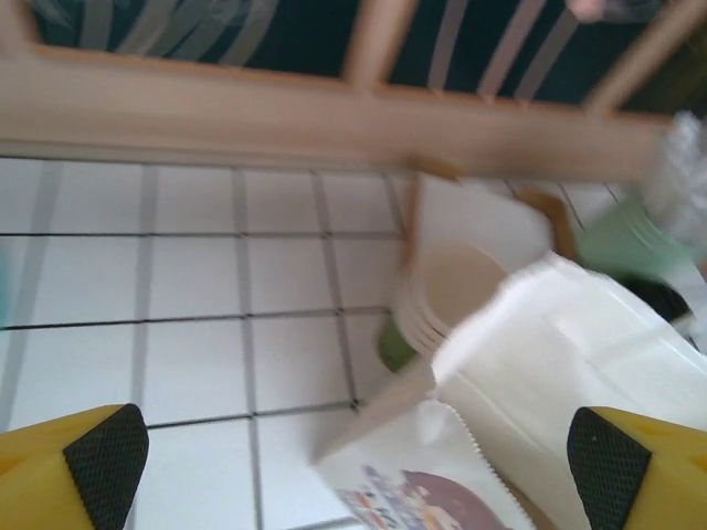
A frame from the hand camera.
<question>What's the camera's distance to the point at [568, 275]? Answer in a sentence.</question>
<answer>The point at [568, 275] has a depth from the camera of 22.6 centimetres.</answer>
<question>What's the spatial distance between the point at [697, 254] and the point at [215, 31]? Answer in a sentence.</question>
<answer>The point at [215, 31] lies at a distance from the point at [697, 254] of about 54.4 centimetres.</answer>
<question>Along the viewing direction, how far away is the point at [697, 254]? Answer in a sentence.</question>
<answer>Seen from the camera, the point at [697, 254] lies at a depth of 45.3 centimetres.</answer>
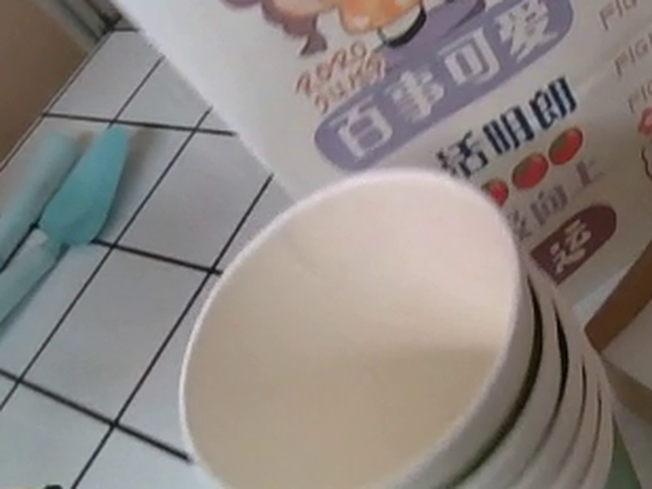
<question>What's the camera's distance to the point at [81, 399]? Answer in a sentence.</question>
<answer>The point at [81, 399] has a depth from the camera of 50.4 centimetres.</answer>
<question>What's the spatial distance between the point at [591, 475] and the point at [631, 237]? Answer in a sentence.</question>
<answer>The point at [631, 237] lies at a distance from the point at [591, 475] of about 16.5 centimetres.</answer>
<question>Along the viewing direction, how far away is the point at [591, 475]? Answer in a sentence.</question>
<answer>Seen from the camera, the point at [591, 475] lies at a depth of 21.1 centimetres.</answer>
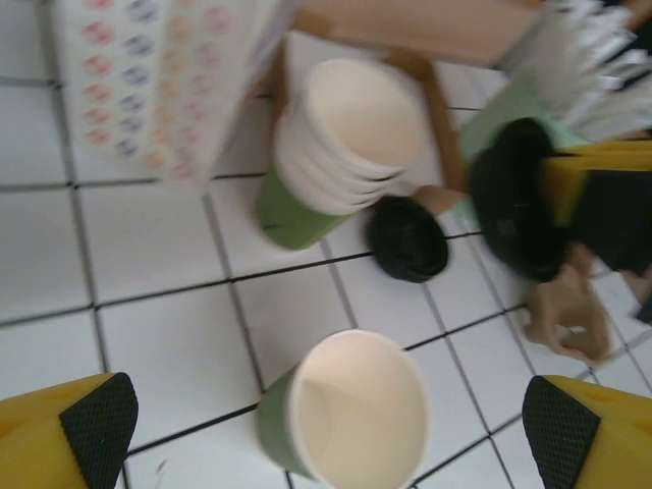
<question>What's the camera's distance to the point at [241, 168]? Answer in a sentence.</question>
<answer>The point at [241, 168] has a depth from the camera of 38.6 centimetres.</answer>
<question>What's the spatial distance between the point at [239, 408] and the point at [310, 276]? Answer in a sentence.</question>
<answer>The point at [310, 276] lies at a distance from the point at [239, 408] of about 12.7 centimetres.</answer>
<question>Along the viewing direction, how far away is the point at [466, 283]? Answer in a sentence.</question>
<answer>Seen from the camera, the point at [466, 283] lies at a depth of 45.4 centimetres.</answer>
